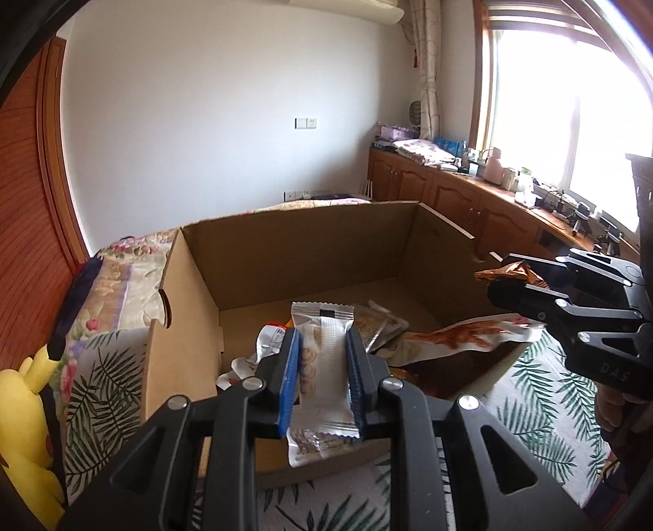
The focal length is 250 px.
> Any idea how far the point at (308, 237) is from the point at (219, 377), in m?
around 0.179m
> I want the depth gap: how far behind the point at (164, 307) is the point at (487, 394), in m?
around 0.055m
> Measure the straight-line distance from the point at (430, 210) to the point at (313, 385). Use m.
around 0.275m
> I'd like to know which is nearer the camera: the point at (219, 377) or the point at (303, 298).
the point at (219, 377)
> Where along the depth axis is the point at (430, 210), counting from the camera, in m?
around 0.299m
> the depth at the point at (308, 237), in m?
around 0.287m
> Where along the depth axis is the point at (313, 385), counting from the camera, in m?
around 0.102m
